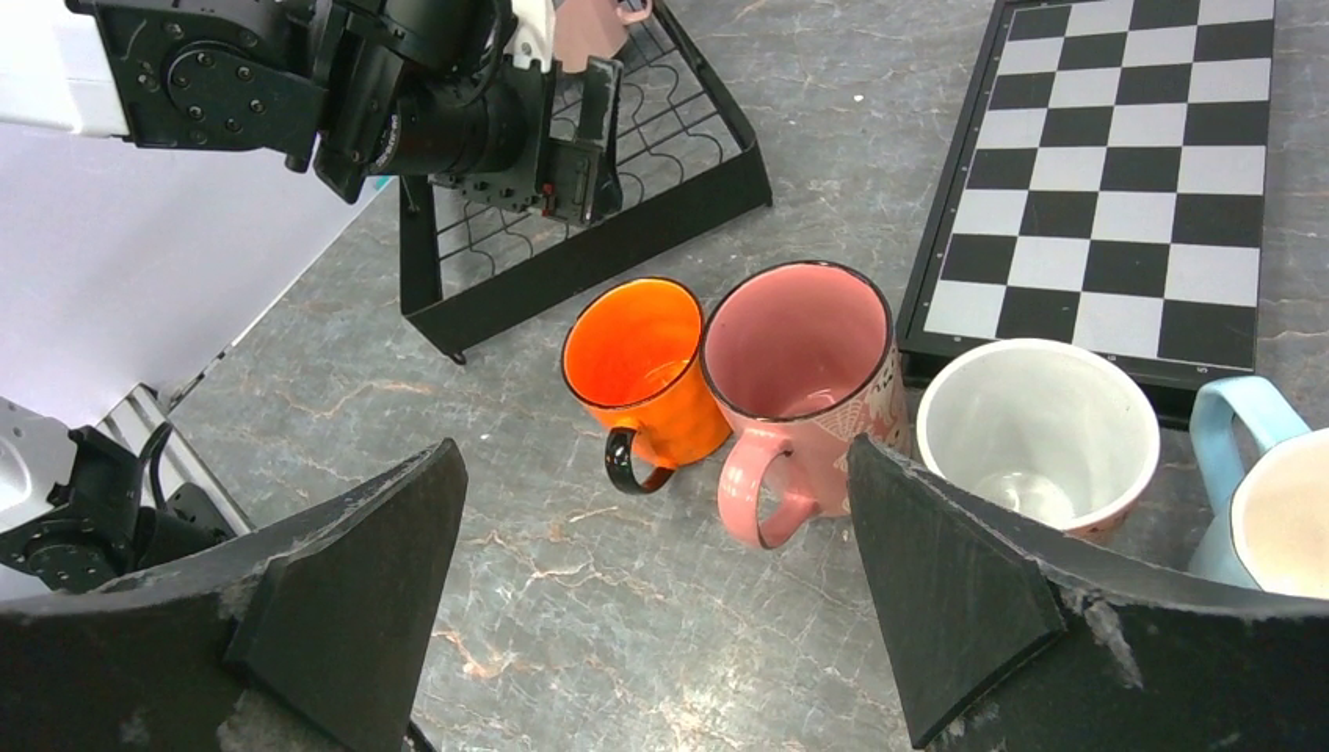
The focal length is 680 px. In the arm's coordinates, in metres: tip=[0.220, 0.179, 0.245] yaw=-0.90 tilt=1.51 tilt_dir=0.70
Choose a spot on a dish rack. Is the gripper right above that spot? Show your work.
Dish rack: pixel (627, 238)
Going straight down, the gripper lands at: (831, 674)
Error right in the picture ≈ -0.097 m
Error up in the picture ≈ 0.290 m
Picture right, in the arm's axes = (cos(yaw), sin(yaw)) = (cos(-0.90), sin(-0.90)) = (0.622, -0.783)
Picture up, in the arm's axes = (-sin(yaw), cos(yaw)) = (0.783, 0.622)
Move = error right × picture right + error up × picture up = -0.097 × (0.622, -0.783) + 0.290 × (0.783, 0.622) = (0.167, 0.256) m
Target = tip + move = (0.220, 0.179) + (0.167, 0.256) = (0.387, 0.435) m
Distance to move = √(0.167² + 0.256²) = 0.306 m
Lined up (within 0.02 m)? 0.306 ≥ 0.02, so no
